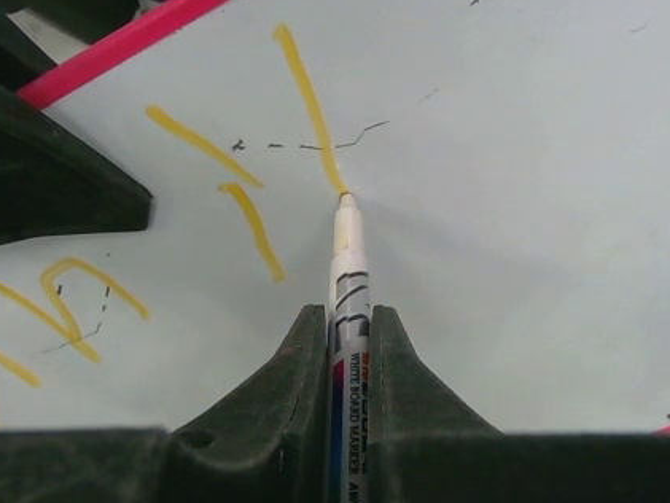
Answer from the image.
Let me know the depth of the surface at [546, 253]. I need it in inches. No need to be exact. Around 9 inches
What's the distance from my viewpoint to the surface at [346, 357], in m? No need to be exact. Around 0.11 metres
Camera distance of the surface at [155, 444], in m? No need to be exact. Around 0.04 metres
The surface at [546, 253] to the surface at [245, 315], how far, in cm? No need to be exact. Around 11 centimetres
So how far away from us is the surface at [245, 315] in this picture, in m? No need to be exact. Around 0.21 metres
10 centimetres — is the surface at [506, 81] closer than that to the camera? No
